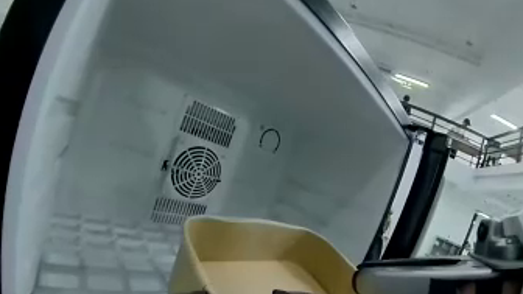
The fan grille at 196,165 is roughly seven centimetres across.
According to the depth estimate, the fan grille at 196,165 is thirty-four centimetres from the camera.
